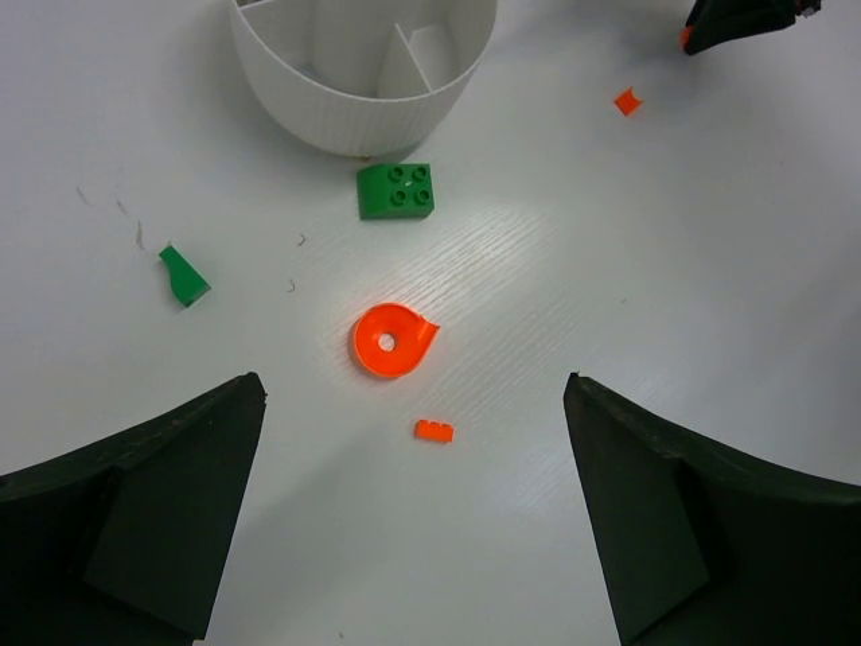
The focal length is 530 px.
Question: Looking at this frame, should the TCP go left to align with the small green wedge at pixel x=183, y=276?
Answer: Yes

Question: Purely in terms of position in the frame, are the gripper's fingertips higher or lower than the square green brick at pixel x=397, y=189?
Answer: Lower

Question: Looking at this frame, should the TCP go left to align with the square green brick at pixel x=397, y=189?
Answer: Yes

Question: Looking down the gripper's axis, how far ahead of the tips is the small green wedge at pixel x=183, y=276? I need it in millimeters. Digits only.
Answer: 141

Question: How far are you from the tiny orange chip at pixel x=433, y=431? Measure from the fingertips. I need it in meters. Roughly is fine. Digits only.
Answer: 0.21

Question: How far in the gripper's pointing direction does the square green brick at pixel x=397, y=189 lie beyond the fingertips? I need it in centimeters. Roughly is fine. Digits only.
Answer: 21

